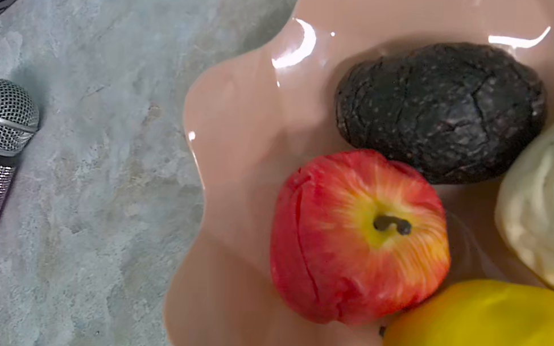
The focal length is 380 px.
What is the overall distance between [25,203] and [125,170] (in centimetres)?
10.7

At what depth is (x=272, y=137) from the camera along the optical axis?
0.193 metres

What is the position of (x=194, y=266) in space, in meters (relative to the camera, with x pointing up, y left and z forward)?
(-0.041, 0.038, 0.174)

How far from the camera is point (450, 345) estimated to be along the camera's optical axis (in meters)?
0.120

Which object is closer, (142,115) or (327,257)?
(327,257)

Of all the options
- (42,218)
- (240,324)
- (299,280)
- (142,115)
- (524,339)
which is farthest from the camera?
(42,218)

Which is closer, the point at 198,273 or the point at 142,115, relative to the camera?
the point at 198,273

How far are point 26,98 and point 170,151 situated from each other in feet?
0.453

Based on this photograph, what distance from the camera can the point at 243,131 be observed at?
18.8cm

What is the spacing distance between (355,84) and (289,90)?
4.0cm

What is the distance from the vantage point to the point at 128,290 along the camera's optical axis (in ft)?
0.849

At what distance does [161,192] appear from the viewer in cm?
26.3

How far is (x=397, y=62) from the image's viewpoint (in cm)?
15.2

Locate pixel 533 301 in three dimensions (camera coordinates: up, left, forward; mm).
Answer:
(-37, -79, 118)

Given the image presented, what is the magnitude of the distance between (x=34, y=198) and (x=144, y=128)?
0.388ft

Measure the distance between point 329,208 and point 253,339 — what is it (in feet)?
0.248

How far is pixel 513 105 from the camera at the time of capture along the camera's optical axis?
0.138 metres

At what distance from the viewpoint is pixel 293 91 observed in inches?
7.55

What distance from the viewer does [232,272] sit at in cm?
18.1

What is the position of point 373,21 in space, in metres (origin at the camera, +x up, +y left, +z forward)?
(0.065, -0.045, 0.182)

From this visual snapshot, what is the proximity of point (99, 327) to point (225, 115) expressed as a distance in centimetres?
17.9

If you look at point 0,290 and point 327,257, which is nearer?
point 327,257

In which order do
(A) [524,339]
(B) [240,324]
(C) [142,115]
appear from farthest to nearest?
1. (C) [142,115]
2. (B) [240,324]
3. (A) [524,339]
